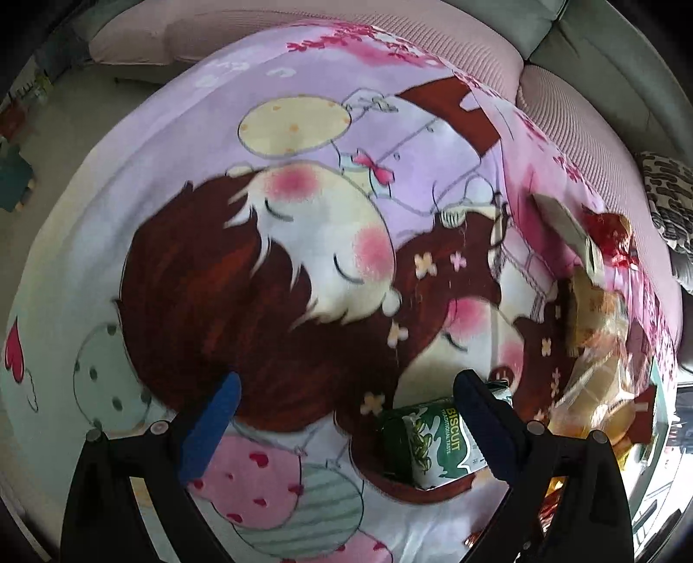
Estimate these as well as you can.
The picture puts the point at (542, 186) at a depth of 17 cm.
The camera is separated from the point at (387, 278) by 13 cm.
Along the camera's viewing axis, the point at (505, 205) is 15 cm out.
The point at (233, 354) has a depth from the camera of 11 cm.
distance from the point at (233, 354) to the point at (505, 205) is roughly 19 cm
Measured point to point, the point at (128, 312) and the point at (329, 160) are 13 cm apart.
